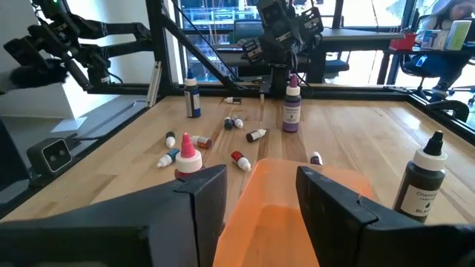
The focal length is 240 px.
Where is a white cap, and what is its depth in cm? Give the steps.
Location: (188, 164)
Edges: (176, 163), (201, 160)
Apparent span = sqrt((201 - 176)^2 + (163 - 160)^2) = 25 px
Real span: about 2.6 cm
Depth = focal length * real span / apparent span = 240 * 2.6 / 25 = 25.0 cm
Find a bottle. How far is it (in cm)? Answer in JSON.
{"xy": [424, 174], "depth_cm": 21.7}
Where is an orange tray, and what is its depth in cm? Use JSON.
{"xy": [264, 239], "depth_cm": 27.3}
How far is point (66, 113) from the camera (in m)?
2.623
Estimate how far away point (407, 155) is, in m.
0.430
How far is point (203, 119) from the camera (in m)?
0.592
